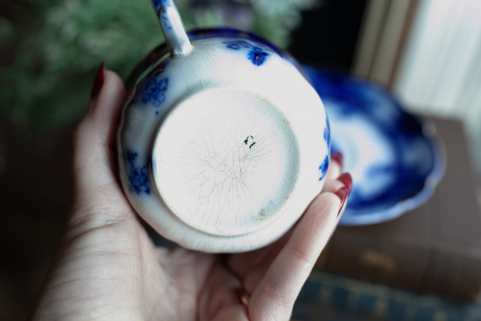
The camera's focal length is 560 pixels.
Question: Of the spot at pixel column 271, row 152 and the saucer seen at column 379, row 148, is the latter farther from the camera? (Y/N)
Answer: Y

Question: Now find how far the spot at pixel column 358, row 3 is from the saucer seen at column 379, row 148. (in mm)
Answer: In the real scene, the saucer seen at column 379, row 148 and the spot at pixel column 358, row 3 are separated by 157 millimetres, point to point.

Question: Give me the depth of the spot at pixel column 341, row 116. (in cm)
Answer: In this image, the depth of the spot at pixel column 341, row 116 is roughly 35.9 centimetres.

